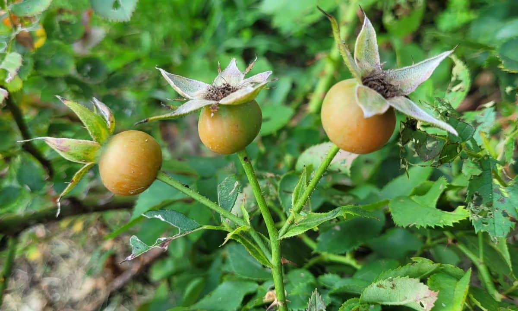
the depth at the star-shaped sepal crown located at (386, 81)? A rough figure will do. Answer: I'd say 12 cm.
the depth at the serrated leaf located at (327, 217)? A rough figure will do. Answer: I'd say 12 cm.
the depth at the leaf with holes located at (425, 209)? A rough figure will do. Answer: I'd say 14 cm.
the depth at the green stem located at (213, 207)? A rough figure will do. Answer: I'd say 12 cm.
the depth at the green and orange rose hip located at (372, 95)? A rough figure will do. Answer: I'd say 11 cm.
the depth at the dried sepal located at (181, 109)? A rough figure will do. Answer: I'd say 12 cm.
